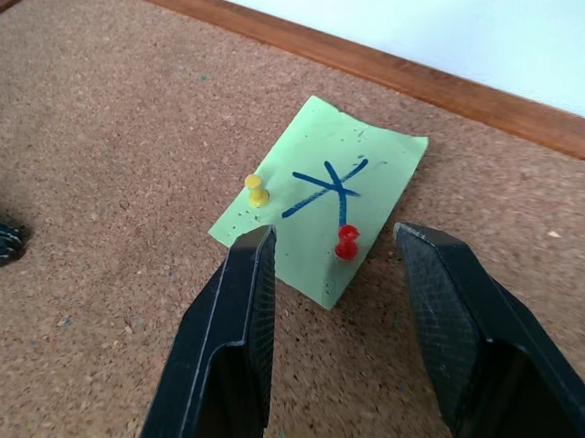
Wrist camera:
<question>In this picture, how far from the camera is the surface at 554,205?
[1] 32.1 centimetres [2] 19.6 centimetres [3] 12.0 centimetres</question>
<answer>3</answer>
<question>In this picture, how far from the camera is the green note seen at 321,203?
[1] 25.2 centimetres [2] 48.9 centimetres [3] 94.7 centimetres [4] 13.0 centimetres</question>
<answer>4</answer>
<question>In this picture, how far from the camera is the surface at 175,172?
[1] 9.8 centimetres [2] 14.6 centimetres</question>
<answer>2</answer>
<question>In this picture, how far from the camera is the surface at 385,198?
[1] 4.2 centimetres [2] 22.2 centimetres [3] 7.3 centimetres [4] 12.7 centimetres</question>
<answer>4</answer>
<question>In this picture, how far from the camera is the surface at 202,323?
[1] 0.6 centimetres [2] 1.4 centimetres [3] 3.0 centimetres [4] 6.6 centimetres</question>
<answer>4</answer>
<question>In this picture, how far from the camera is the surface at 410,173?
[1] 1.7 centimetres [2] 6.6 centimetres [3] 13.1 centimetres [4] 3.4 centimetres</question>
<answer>3</answer>
